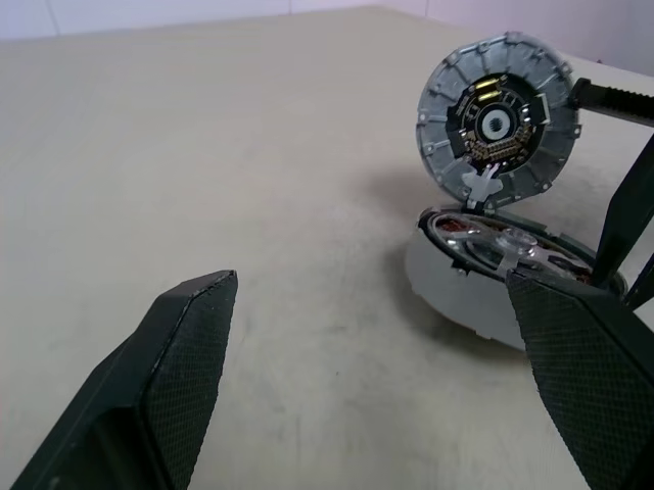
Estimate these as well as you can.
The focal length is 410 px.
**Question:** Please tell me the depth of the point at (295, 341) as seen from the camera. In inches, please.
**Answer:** About 7.1in

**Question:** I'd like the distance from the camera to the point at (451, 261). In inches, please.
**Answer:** About 6.5in

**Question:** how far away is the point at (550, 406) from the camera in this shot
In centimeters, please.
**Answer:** About 8.3cm

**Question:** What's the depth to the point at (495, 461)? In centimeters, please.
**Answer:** About 14.4cm

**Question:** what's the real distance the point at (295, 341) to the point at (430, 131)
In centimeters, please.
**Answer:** About 12.3cm

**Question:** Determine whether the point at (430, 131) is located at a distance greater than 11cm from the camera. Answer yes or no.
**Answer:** Yes

